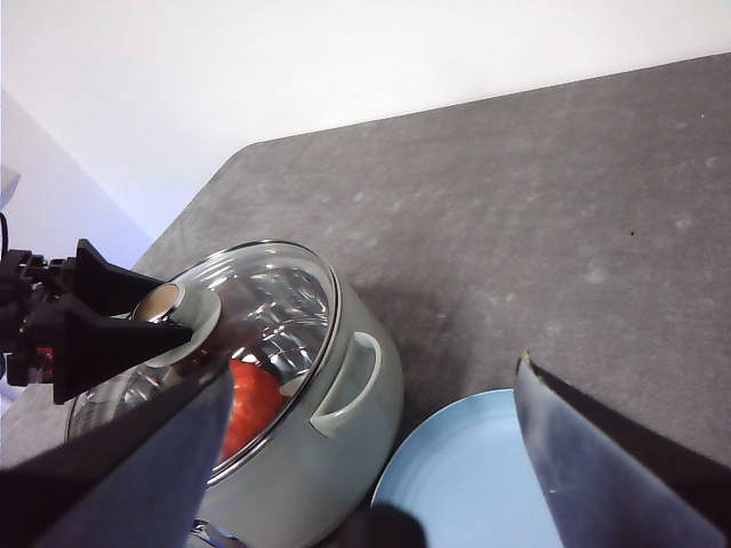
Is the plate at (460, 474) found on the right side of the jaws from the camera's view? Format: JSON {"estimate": true}
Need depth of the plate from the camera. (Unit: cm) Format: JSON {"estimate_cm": 38.7}
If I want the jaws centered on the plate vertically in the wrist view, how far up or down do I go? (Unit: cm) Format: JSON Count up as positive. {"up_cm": -20.9}
